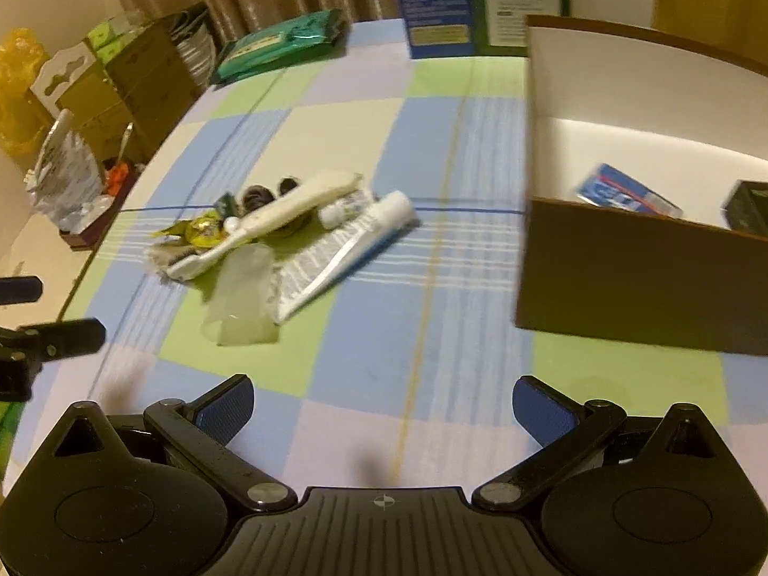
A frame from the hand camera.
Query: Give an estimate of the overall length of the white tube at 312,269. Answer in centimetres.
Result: 12.5 centimetres, roughly.
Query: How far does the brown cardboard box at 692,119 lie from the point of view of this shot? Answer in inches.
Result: Its depth is about 11.2 inches.
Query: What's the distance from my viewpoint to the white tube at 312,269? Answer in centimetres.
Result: 30.2 centimetres from the camera.
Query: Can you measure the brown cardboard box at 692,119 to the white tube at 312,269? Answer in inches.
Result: approx 15.8 inches
